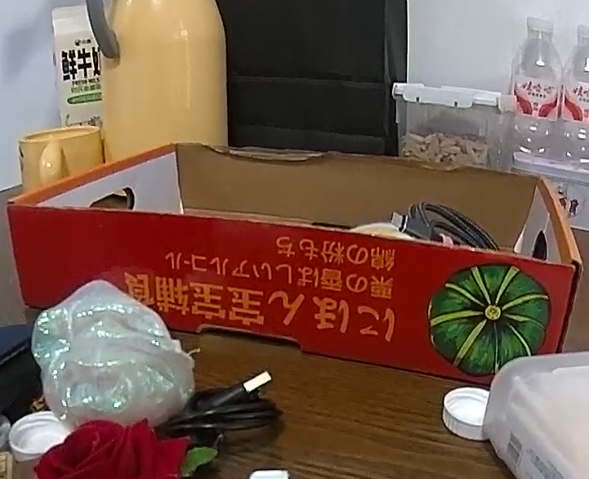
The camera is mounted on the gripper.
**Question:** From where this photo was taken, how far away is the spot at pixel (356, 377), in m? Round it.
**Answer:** approx. 0.29m

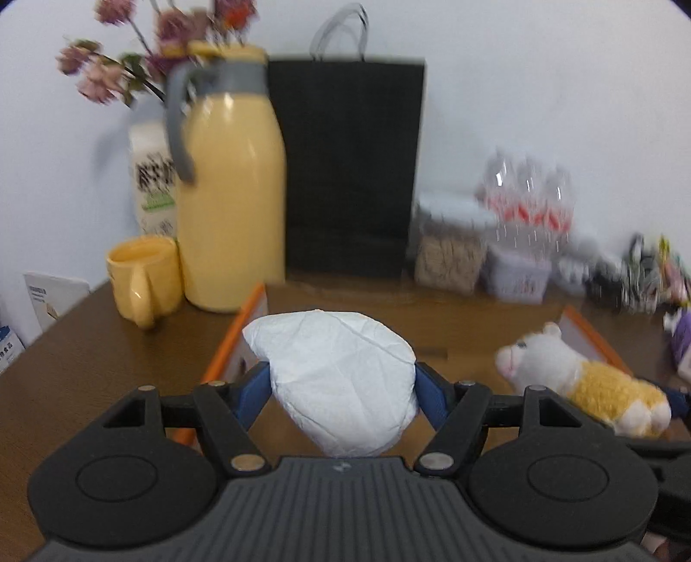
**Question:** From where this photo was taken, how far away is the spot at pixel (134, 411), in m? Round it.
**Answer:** approx. 0.08m

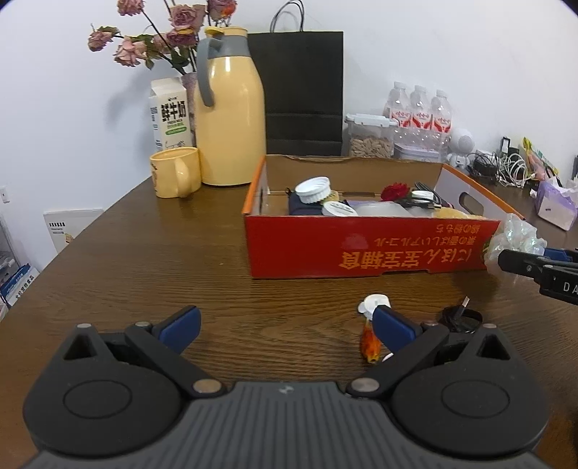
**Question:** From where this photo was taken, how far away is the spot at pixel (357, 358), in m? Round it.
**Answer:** approx. 0.18m

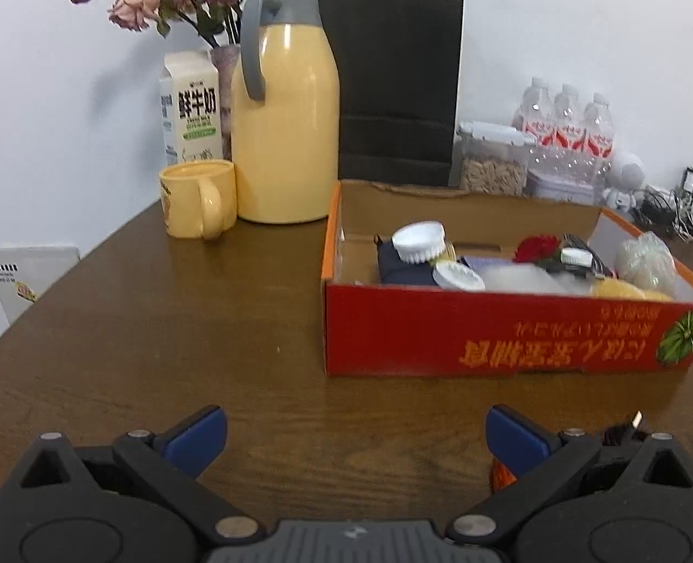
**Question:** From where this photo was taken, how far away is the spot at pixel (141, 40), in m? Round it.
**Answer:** approx. 0.61m

